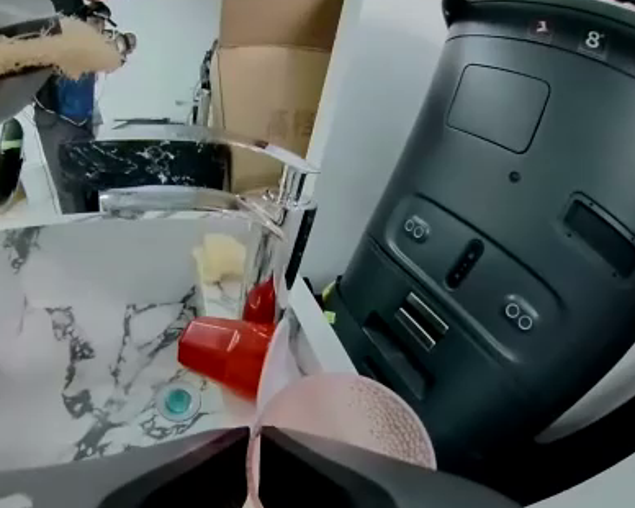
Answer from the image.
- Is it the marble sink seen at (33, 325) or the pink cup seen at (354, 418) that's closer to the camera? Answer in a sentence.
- The pink cup sits closer.
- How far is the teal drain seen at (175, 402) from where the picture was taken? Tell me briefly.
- 26.9 cm or so.
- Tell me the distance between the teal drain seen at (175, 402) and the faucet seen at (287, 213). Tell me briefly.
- Somewhere around 30.8 cm.
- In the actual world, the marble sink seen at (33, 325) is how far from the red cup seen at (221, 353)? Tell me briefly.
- Straight line: 43.4 cm.
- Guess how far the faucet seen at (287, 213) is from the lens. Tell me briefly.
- Depth: 17.6 cm.
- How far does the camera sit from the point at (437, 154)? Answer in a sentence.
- Its depth is about 48.9 cm.
